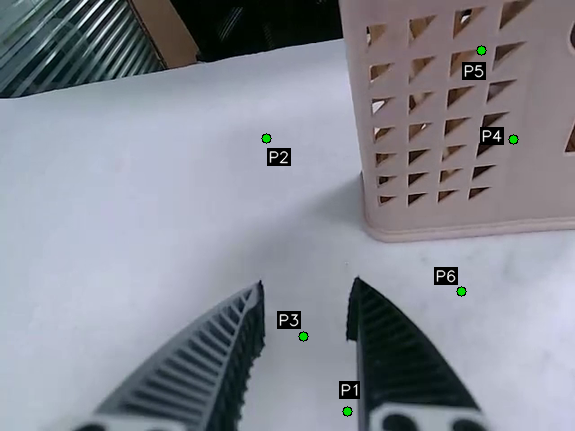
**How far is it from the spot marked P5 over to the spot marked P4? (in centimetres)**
4.8

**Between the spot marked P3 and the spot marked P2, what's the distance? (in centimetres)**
17.1

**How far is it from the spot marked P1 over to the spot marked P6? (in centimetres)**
8.3

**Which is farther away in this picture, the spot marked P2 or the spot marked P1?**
spot marked P2

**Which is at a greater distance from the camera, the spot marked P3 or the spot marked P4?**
spot marked P3

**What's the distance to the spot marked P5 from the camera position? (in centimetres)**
15.5

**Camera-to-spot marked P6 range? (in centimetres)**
20.9

